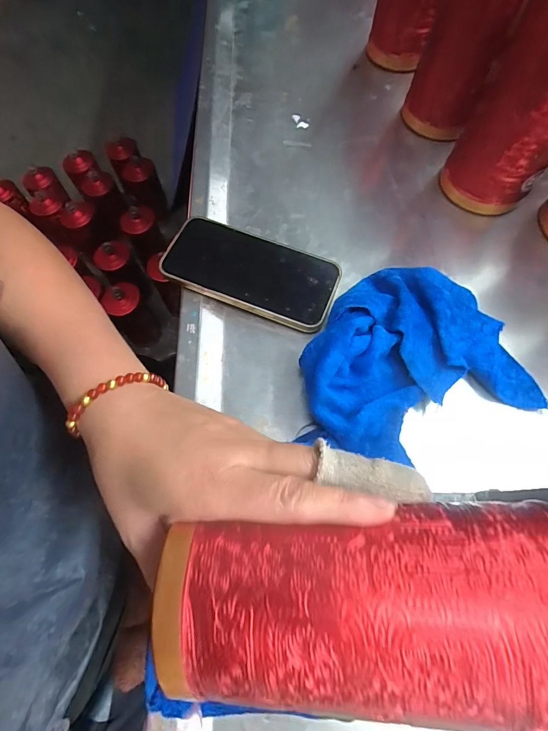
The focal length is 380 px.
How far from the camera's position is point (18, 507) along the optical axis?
0.664ft

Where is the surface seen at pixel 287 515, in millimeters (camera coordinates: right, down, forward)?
(5, 66, 173)

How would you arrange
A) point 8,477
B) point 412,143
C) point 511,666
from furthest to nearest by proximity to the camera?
point 412,143 > point 8,477 > point 511,666

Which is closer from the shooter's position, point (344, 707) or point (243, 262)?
point (344, 707)

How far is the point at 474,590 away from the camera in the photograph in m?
0.149

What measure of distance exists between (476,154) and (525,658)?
15.80 inches

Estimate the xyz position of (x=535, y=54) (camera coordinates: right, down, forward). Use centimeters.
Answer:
(20.3, -24.3, 30.6)

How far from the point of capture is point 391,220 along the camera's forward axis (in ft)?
1.306

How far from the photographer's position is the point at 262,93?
0.471 m

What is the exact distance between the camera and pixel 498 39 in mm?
368

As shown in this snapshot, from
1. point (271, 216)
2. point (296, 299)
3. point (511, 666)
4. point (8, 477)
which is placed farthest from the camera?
point (271, 216)

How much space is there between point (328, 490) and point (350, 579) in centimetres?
3.6

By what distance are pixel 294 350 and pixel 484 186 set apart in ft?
0.823

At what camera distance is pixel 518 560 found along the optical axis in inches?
6.05

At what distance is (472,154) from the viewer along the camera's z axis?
383 mm

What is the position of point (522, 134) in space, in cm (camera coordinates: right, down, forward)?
(20.7, -19.5, 33.1)

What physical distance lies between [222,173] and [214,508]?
362mm

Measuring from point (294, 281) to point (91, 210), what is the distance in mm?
880

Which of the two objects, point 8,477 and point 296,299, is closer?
point 8,477

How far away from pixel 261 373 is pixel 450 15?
0.398 meters

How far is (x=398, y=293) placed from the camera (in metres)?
0.317

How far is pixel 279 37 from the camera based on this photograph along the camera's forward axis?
0.543 m

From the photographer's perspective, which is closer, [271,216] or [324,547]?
[324,547]
